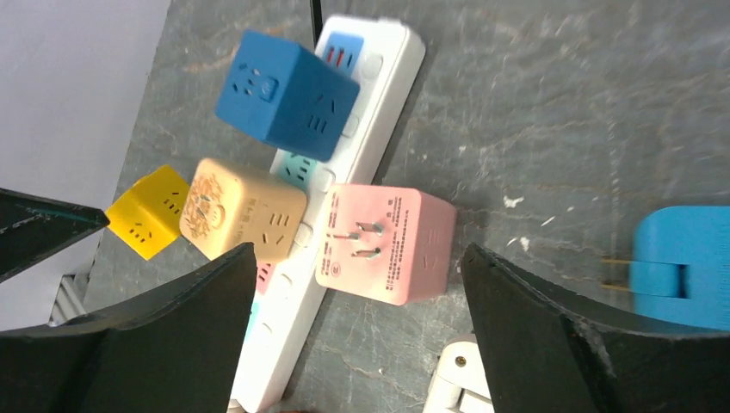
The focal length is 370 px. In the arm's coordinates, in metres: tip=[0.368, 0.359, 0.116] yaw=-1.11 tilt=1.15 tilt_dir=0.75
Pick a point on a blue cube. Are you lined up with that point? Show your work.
Blue cube: at (287, 95)
Where the gripper would land if lowered vertically: (407, 254)
Gap right in the picture ≈ -0.059 m
Gap up in the picture ≈ 0.090 m
Picture right, in the arm's axes = (cos(yaw), sin(yaw)) = (cos(-1.11), sin(-1.11)) = (0.445, -0.896)
Picture up, in the arm's axes = (-sin(yaw), cos(yaw)) = (0.896, 0.445)
Move = gap right · picture right + gap up · picture up = -0.059 · (0.445, -0.896) + 0.090 · (0.896, 0.445) = (0.054, 0.093) m
Target = tip + move = (0.368, 0.359) + (0.054, 0.093) = (0.422, 0.452) m
Length of the move = √(0.054² + 0.093²) = 0.108 m
Lined up (within 0.02 m)? 0.108 ≥ 0.02, so no
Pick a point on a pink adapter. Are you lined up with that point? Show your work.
Pink adapter: at (384, 258)
Where the gripper would land if lowered vertically: (407, 254)
Gap right in the picture ≈ -0.013 m
Gap up in the picture ≈ -0.002 m
Picture right, in the arm's axes = (cos(yaw), sin(yaw)) = (cos(-1.11), sin(-1.11)) = (0.445, -0.896)
Picture up, in the arm's axes = (-sin(yaw), cos(yaw)) = (0.896, 0.445)
Move = gap right · picture right + gap up · picture up = -0.013 · (0.445, -0.896) + (-0.002) · (0.896, 0.445) = (-0.008, 0.011) m
Target = tip + move = (0.368, 0.359) + (-0.008, 0.011) = (0.360, 0.370) m
Length of the move = √((-0.008)² + 0.011²) = 0.014 m
Lined up (within 0.02 m)? 0.014 < 0.02, so yes
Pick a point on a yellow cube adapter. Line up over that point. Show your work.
Yellow cube adapter: at (143, 214)
Where the gripper would land if lowered vertically: (407, 254)
Gap right in the picture ≈ -0.265 m
Gap up in the picture ≈ 0.044 m
Picture right, in the arm's axes = (cos(yaw), sin(yaw)) = (cos(-1.11), sin(-1.11)) = (0.445, -0.896)
Picture up, in the arm's axes = (-sin(yaw), cos(yaw)) = (0.896, 0.445)
Move = gap right · picture right + gap up · picture up = -0.265 · (0.445, -0.896) + 0.044 · (0.896, 0.445) = (-0.079, 0.257) m
Target = tip + move = (0.368, 0.359) + (-0.079, 0.257) = (0.289, 0.616) m
Length of the move = √((-0.079)² + 0.257²) = 0.269 m
Lined up to begin with (within 0.02 m)? 0.269 ≥ 0.02, so no
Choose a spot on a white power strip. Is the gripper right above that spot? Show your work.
White power strip: at (393, 49)
Where the gripper would land if lowered vertically: (407, 254)
Gap right in the picture ≈ -0.018 m
Gap up in the picture ≈ 0.132 m
Picture right, in the arm's axes = (cos(yaw), sin(yaw)) = (cos(-1.11), sin(-1.11)) = (0.445, -0.896)
Picture up, in the arm's axes = (-sin(yaw), cos(yaw)) = (0.896, 0.445)
Move = gap right · picture right + gap up · picture up = -0.018 · (0.445, -0.896) + 0.132 · (0.896, 0.445) = (0.110, 0.075) m
Target = tip + move = (0.368, 0.359) + (0.110, 0.075) = (0.478, 0.434) m
Length of the move = √(0.110² + 0.075²) = 0.133 m
Lined up (within 0.02 m)? 0.133 ≥ 0.02, so no
